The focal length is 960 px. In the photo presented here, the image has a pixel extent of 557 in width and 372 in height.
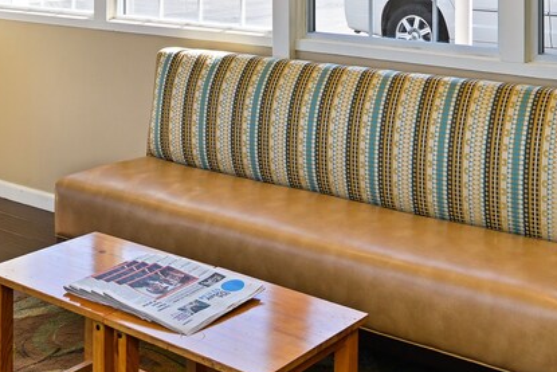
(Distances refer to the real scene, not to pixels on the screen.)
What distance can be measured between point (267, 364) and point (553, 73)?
167 centimetres

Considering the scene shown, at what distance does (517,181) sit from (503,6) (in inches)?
26.6

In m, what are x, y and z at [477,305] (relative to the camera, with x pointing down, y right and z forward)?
(0.33, 0.56, 2.67)

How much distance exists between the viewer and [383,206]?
3416 mm

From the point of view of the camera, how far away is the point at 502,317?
2.62m

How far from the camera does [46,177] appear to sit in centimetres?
504

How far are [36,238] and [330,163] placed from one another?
170cm

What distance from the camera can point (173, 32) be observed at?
436cm

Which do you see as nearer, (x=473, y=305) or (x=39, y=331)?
(x=473, y=305)

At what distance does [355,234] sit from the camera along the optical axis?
121 inches

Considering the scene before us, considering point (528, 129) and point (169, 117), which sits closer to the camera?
point (528, 129)

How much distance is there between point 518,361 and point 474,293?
0.22m

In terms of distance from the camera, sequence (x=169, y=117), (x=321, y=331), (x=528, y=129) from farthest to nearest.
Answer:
1. (x=169, y=117)
2. (x=528, y=129)
3. (x=321, y=331)

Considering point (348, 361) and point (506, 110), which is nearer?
point (348, 361)

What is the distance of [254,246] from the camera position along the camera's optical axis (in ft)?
10.4

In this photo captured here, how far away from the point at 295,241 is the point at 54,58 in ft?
7.59

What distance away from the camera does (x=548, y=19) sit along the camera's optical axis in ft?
10.9

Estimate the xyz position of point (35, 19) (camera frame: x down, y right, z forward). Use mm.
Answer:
(-851, -1234, 4929)

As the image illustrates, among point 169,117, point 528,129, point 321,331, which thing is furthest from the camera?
point 169,117

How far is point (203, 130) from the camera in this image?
395 centimetres

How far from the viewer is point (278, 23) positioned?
395 centimetres

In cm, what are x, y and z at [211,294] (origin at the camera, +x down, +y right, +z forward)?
(28, -17, 251)

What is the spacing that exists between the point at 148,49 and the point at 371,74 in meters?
1.37
